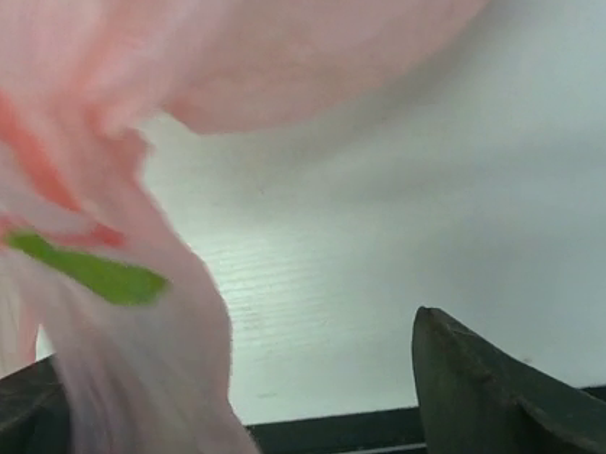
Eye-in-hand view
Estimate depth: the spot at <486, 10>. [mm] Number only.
292

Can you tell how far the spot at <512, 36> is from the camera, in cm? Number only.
29.4

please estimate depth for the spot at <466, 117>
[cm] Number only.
30.1

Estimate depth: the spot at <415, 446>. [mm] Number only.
329

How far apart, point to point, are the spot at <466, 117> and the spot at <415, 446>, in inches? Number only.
6.7

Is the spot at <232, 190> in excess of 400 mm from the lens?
no

